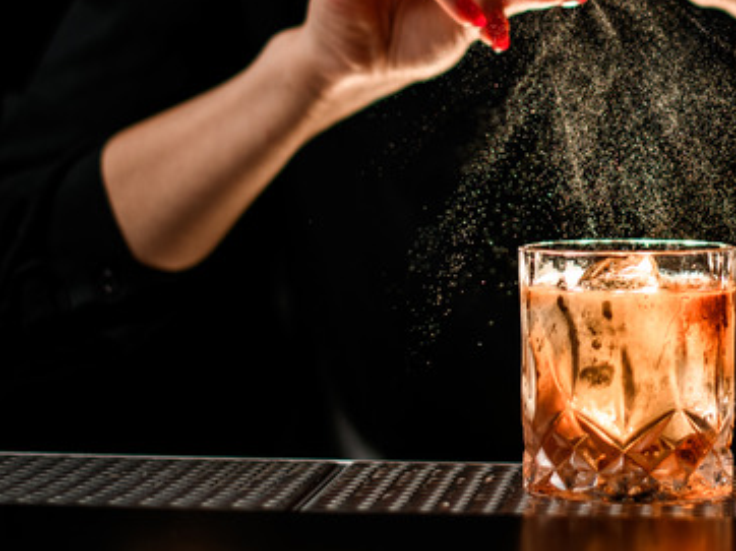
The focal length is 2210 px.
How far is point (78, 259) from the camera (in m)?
1.070
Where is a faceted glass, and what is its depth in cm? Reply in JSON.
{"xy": [629, 369], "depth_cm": 78.9}
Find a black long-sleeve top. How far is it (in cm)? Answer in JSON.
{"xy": [537, 114], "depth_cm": 107.6}
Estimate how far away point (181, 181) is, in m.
1.049
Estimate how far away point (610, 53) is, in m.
1.051
